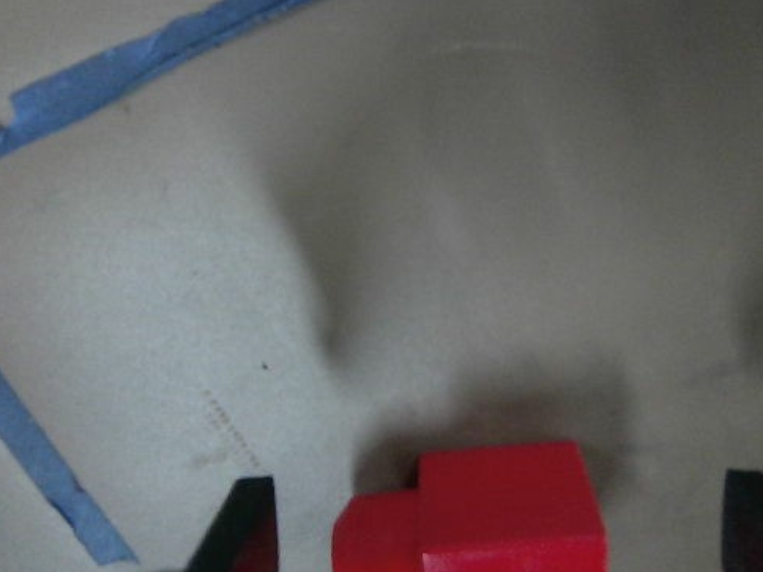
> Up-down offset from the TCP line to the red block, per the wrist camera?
down 0.1 inches
